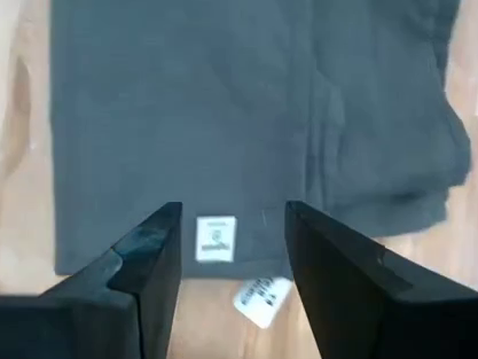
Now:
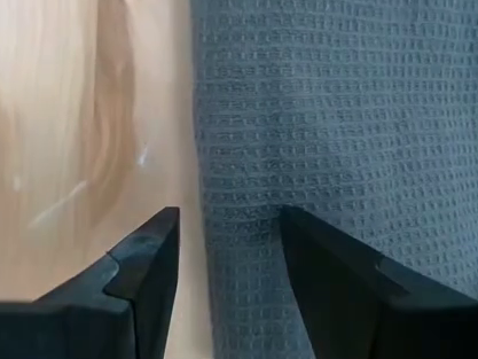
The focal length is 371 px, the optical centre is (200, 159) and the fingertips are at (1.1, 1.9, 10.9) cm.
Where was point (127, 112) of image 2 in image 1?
[26, 123]
